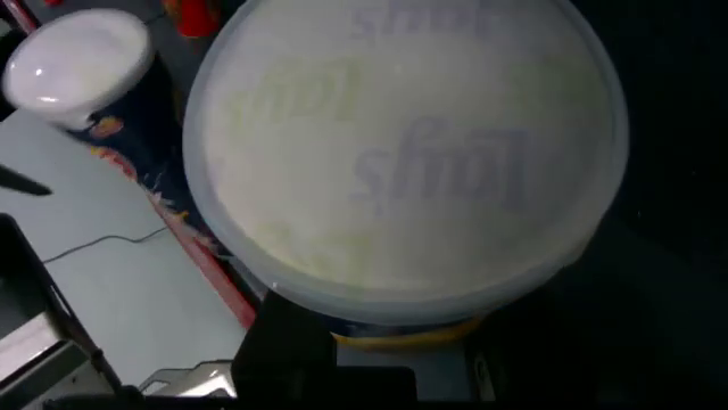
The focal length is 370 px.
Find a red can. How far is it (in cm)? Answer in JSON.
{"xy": [196, 17], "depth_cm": 47.9}
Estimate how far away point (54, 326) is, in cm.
46.6
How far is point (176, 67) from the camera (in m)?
0.49
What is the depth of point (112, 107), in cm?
16.3
